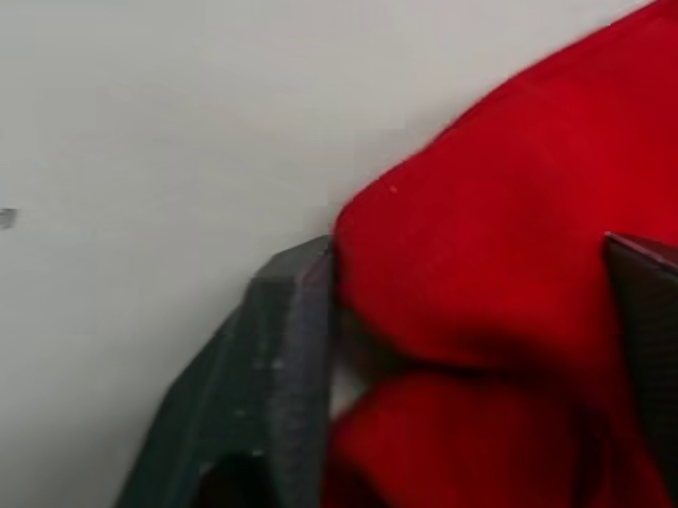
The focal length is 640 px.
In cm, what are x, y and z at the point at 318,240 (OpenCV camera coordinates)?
(-0.3, -0.2, 8.8)

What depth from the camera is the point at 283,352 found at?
2.68 inches

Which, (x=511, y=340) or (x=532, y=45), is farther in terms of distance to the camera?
(x=532, y=45)

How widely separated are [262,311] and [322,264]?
0.042ft

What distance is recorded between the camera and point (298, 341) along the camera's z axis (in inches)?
2.83

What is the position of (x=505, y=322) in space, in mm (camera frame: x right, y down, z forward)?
(22, 9, 84)

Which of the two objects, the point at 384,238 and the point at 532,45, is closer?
the point at 384,238

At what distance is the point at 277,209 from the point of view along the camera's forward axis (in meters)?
0.103

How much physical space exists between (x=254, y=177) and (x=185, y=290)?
2.0cm

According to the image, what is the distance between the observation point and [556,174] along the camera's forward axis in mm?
96

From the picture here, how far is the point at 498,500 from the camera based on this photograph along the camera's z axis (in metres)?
0.082

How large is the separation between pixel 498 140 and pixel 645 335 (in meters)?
0.038

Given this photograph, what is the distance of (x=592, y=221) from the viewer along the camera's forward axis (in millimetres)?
93

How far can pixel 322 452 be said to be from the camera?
0.074 metres

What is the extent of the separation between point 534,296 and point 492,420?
0.018m

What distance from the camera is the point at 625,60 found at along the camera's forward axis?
4.44 inches

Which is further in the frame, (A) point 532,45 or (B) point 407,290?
(A) point 532,45

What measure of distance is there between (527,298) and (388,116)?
1.70 inches

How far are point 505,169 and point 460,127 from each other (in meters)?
0.010

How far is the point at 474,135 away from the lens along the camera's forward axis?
9.8cm

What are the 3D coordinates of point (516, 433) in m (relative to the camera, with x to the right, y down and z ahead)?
(0.024, 0.024, 0.085)
